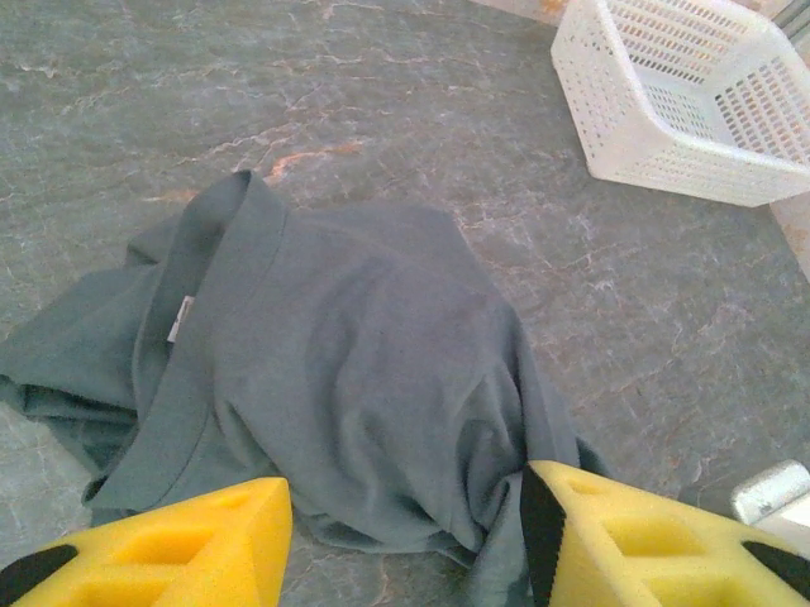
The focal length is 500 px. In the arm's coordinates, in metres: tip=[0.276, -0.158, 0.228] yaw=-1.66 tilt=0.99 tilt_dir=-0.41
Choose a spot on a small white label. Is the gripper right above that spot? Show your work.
Small white label: at (180, 320)
Going straight down, the gripper lands at: (242, 531)
Gap right in the image ≈ -0.050 m
Gap up in the image ≈ 0.093 m
Image right, in the arm's axes = (cos(yaw), sin(yaw)) = (cos(-1.66), sin(-1.66)) = (-0.089, -0.996)
Image up, in the arm's axes = (-sin(yaw), cos(yaw)) = (0.996, -0.089)
Move = gap right × image right + gap up × image up = -0.050 × (-0.089, -0.996) + 0.093 × (0.996, -0.089) = (0.097, 0.042) m
Goal = tip + move = (0.276, -0.158) + (0.097, 0.042) = (0.373, -0.116) m
Distance to move = √(0.097² + 0.042²) = 0.106 m
Lined up (within 0.02 m)? 0.106 ≥ 0.02, so no
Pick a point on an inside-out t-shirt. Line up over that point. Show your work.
Inside-out t-shirt: at (343, 354)
Going straight down, the gripper lands at: (242, 531)
Gap right in the image ≈ 0.026 m
Gap up in the image ≈ 0.078 m
Image right, in the arm's axes = (cos(yaw), sin(yaw)) = (cos(-1.66), sin(-1.66)) = (-0.089, -0.996)
Image up, in the arm's axes = (-sin(yaw), cos(yaw)) = (0.996, -0.089)
Move = gap right × image right + gap up × image up = 0.026 × (-0.089, -0.996) + 0.078 × (0.996, -0.089) = (0.075, -0.033) m
Goal = tip + move = (0.276, -0.158) + (0.075, -0.033) = (0.351, -0.191) m
Distance to move = √(0.075² + (-0.033)²) = 0.082 m
Lined up to begin with (within 0.02 m)? 0.082 ≥ 0.02, so no
